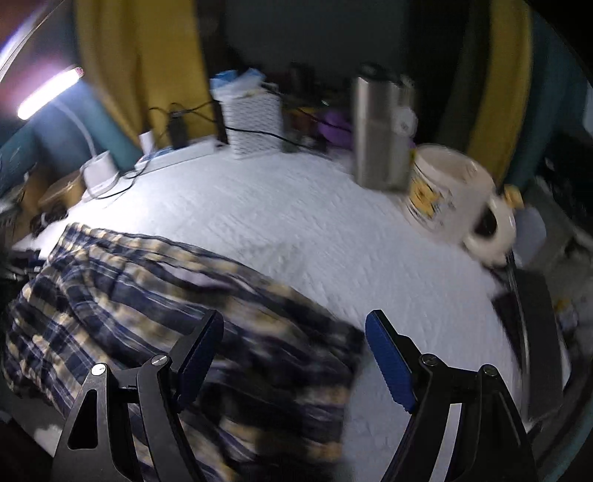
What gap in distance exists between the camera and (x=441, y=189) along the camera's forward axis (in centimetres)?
18.3

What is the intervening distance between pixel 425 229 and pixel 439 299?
0.277 ft

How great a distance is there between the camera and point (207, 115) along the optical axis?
402 mm

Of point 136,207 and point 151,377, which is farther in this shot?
point 136,207

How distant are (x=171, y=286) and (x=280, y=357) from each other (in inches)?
4.38

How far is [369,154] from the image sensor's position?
0.852 feet

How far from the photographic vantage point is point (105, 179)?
1.273 ft

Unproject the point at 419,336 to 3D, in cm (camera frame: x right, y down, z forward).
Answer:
(10.2, 6.7, 15.7)

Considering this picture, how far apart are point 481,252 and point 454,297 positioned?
68 mm

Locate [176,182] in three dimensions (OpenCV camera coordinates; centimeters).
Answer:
(-21.1, -12.8, 35.5)

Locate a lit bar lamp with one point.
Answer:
(48, 94)

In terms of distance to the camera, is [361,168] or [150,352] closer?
[150,352]

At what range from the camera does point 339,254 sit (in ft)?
0.730

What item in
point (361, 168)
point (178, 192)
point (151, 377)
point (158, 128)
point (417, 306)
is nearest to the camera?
point (151, 377)

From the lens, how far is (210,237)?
0.826 feet

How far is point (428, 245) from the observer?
22.2 cm

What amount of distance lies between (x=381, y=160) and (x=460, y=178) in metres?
0.111

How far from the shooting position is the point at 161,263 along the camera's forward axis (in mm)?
194
